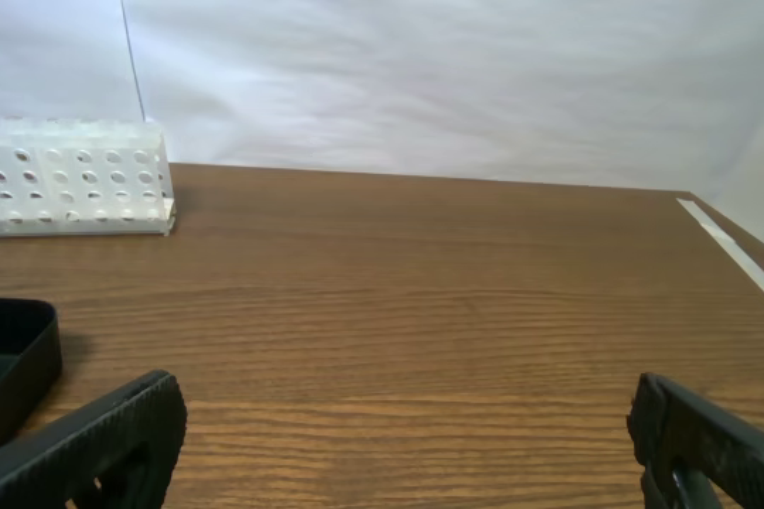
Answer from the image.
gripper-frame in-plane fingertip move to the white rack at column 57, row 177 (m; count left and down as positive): +0.304, +0.051
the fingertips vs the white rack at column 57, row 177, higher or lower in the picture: lower
